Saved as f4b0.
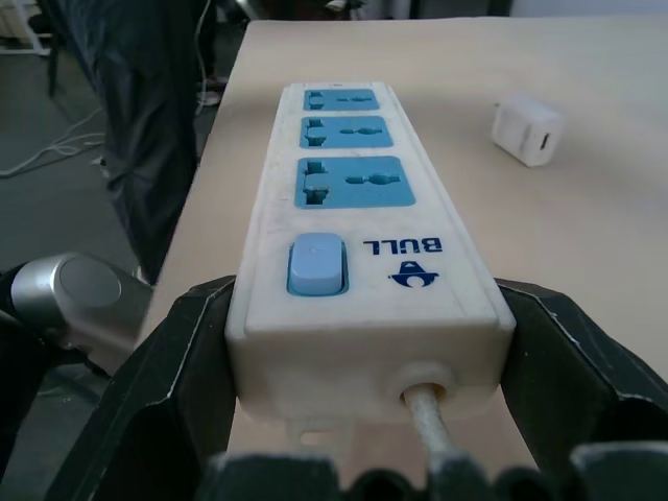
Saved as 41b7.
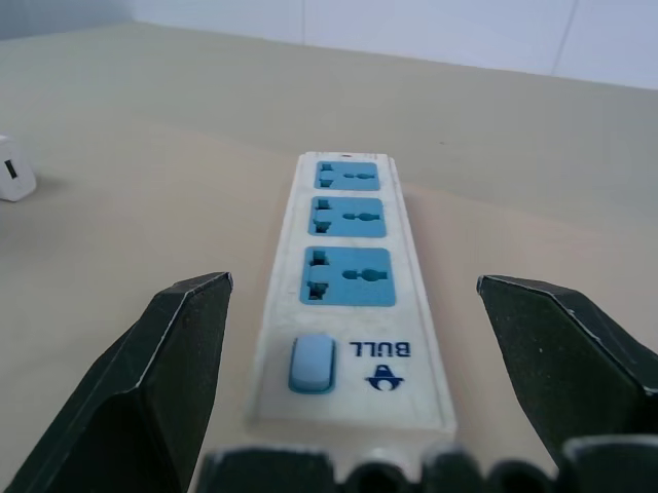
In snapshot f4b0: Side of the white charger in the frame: right.
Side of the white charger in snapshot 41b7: left.
